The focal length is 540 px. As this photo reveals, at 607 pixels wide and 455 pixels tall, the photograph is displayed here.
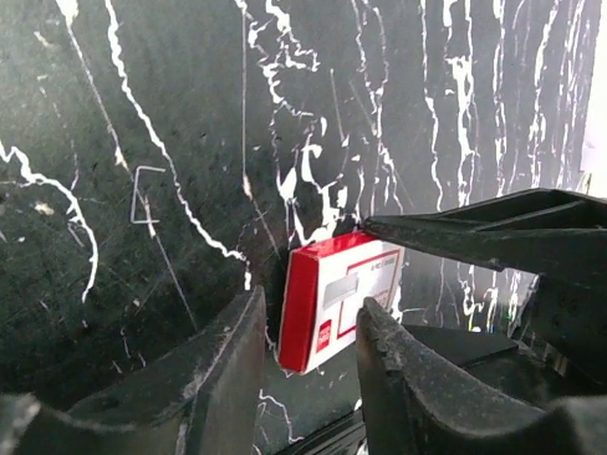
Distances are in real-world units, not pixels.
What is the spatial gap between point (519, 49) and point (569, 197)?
16.8cm

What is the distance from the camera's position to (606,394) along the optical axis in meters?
0.182

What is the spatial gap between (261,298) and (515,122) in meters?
0.288

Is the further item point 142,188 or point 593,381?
point 593,381

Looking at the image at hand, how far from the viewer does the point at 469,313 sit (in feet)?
1.231

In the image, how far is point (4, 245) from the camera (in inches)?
3.82

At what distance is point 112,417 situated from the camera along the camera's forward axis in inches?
2.61

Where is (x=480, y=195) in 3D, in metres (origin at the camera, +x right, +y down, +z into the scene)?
(0.112, -0.020, 0.338)

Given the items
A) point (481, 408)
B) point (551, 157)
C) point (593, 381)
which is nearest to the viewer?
point (481, 408)

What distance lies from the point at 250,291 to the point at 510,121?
28.0cm

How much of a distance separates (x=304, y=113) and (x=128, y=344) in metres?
0.083

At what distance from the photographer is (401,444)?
7.5 centimetres

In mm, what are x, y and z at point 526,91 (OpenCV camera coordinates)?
(158, -96, 376)

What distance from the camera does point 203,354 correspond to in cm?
9.6

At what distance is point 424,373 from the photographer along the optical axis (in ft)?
0.285

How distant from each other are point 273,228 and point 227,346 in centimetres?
6.6

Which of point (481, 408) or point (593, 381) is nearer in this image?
point (481, 408)

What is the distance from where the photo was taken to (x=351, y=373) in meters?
0.232

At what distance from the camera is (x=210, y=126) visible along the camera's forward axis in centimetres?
13.3

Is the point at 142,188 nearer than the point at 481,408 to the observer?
No

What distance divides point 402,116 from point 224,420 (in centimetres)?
16.0

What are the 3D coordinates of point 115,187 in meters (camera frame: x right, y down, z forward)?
(-0.039, -0.008, 0.114)

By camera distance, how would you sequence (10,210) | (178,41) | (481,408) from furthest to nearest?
1. (178,41)
2. (10,210)
3. (481,408)
